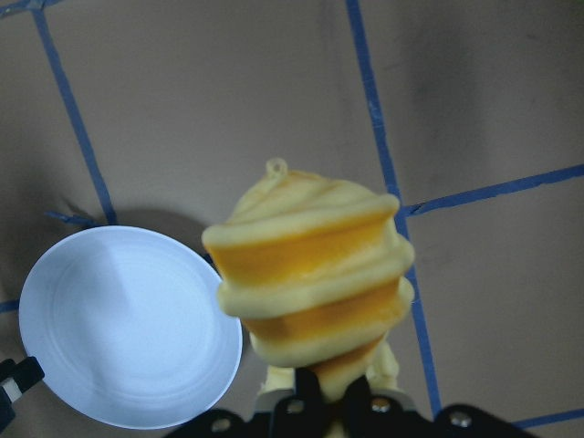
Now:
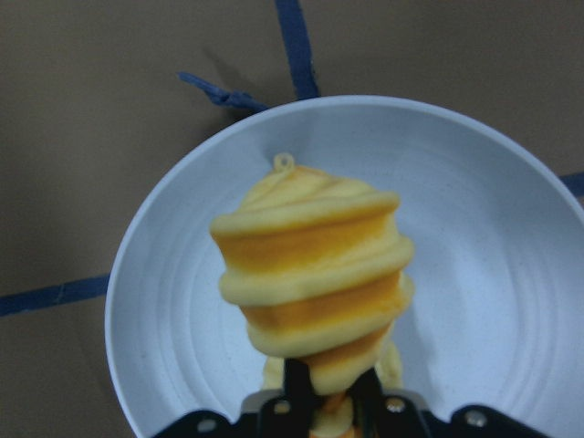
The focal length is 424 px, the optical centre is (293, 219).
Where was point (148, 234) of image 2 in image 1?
[36, 282]
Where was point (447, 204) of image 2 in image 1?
[177, 263]
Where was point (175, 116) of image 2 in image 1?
[50, 224]
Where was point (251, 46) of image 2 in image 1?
[82, 194]
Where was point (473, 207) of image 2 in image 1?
[187, 264]
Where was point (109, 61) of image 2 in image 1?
[15, 199]
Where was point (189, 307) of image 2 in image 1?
[63, 314]
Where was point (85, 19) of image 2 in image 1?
[3, 181]
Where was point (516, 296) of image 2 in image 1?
[213, 302]
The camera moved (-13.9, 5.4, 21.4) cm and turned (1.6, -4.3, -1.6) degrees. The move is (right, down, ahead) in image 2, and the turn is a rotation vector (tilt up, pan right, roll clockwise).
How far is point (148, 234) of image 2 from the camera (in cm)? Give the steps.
Same point in image 1: (36, 282)
Lens distortion: small
With the camera's turn undone = (36, 282) rotated by (-1.6, 4.3, 1.6) degrees = (75, 285)
Parallax in x = 75 - 148 = -73 px
Pixels from centre = 75 - 293 = -218 px
Depth = (focal length × move right - pixels from centre × move ahead) / parallax = (424 × (-13.9) - (-218) × 21.4) / (-73) = (-5893.6 - (-4665.2)) / (-73) = -1228.4 / (-73) = 16.8 cm
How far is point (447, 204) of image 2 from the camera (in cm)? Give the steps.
Same point in image 1: (177, 263)
Lens distortion: small
With the camera's turn undone = (177, 263) rotated by (-1.6, 4.3, 1.6) degrees = (209, 271)
Parallax in x = 209 - 447 = -238 px
Pixels from centre = 209 - 293 = -84 px
Depth = (focal length × move right - pixels from centre × move ahead) / parallax = (424 × (-13.9) - (-84) × 21.4) / (-238) = (-5893.6 - (-1797.6)) / (-238) = -4096 / (-238) = 17.2 cm
